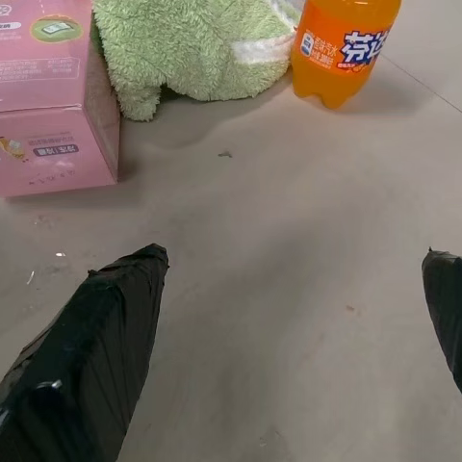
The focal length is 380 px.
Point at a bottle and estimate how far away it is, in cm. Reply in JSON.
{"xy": [346, 47], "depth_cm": 23.5}
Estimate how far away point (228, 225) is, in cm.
20.5
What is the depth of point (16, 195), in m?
0.194
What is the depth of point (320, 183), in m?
0.236
